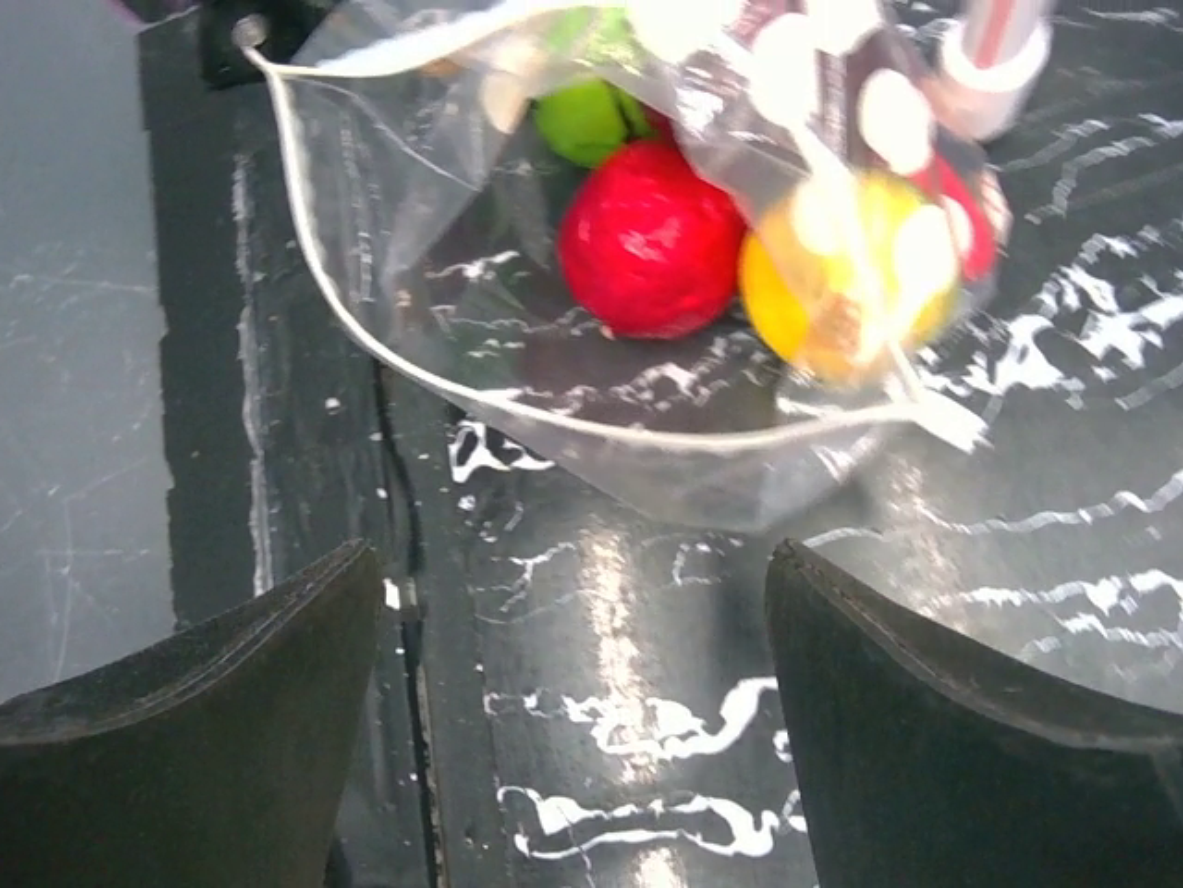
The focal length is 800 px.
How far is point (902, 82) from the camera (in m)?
0.232
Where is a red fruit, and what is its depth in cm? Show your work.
Position in the image: (653, 222)
Endpoints: (582, 184), (723, 312)
Apparent size = sqrt((723 - 582)^2 + (312 - 184)^2) = 190 px
Actual size ≈ 7.1 cm
Depth = focal length * actual size / apparent size = 800 * 7.1 / 190 = 29.9 cm
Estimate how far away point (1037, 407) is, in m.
0.305
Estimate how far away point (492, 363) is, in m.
0.367
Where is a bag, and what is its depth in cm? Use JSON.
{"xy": [719, 430], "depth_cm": 33.5}
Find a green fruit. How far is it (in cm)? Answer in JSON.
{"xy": [588, 119], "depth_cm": 30.5}
